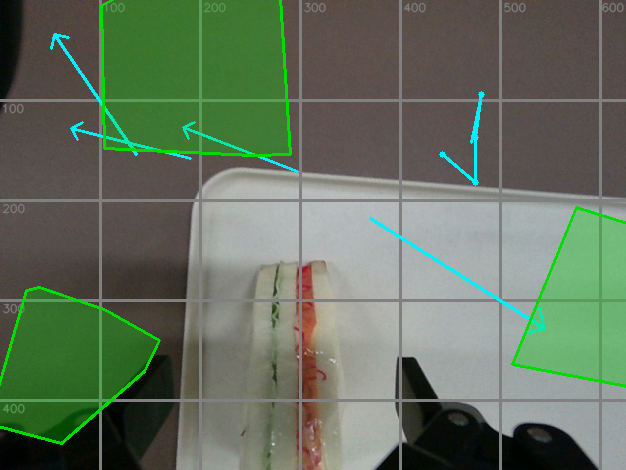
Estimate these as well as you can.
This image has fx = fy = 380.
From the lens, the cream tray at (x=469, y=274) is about 284mm away.
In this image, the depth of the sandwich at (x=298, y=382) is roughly 202mm.
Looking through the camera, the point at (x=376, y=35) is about 280mm away.
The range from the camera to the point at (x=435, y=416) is 109mm.
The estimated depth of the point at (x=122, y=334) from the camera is 270mm.
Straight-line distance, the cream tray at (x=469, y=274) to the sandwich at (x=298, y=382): 158mm.
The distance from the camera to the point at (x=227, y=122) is 274mm.
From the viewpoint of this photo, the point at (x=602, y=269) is 291mm away.
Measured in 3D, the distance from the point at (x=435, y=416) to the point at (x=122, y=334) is 236mm.
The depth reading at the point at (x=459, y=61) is 284mm.
